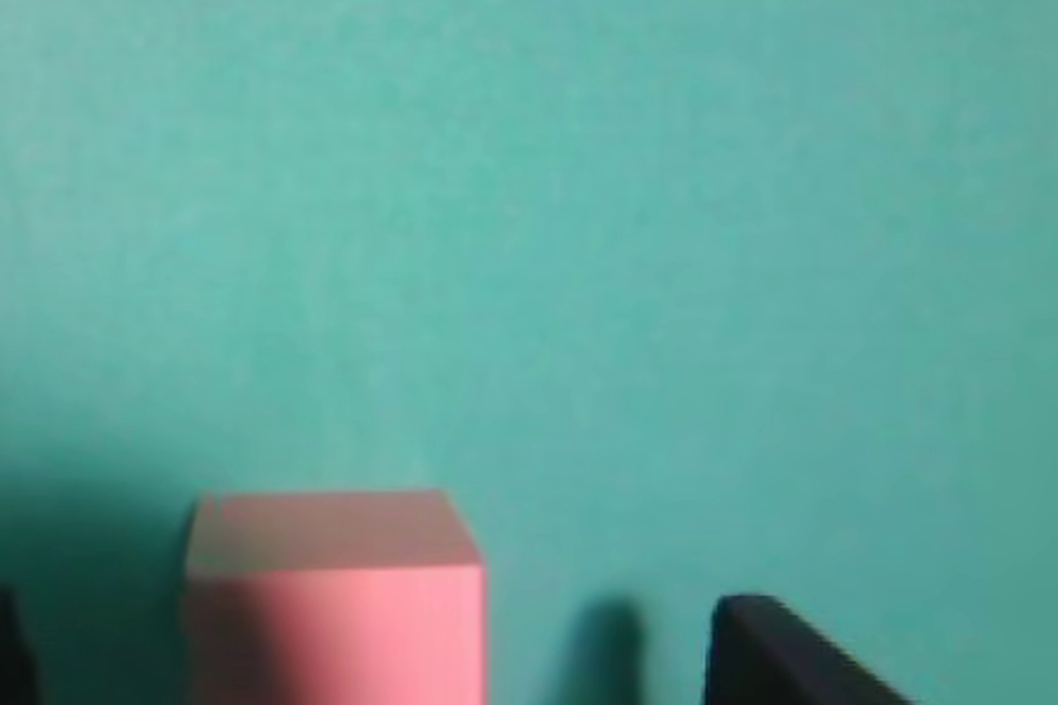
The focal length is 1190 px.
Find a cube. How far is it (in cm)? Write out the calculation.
Pixel: (334, 674)
Edges: (189, 683), (484, 677)
Apparent size = sqrt((484 - 189)^2 + (683 - 677)^2) = 295 px
Physical size ≈ 2.9 cm
Depth = focal length * physical size / apparent size = 1190 * 2.9 / 295 = 11.7 cm
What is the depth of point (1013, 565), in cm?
16.0
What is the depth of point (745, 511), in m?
0.15
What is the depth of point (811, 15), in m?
0.15
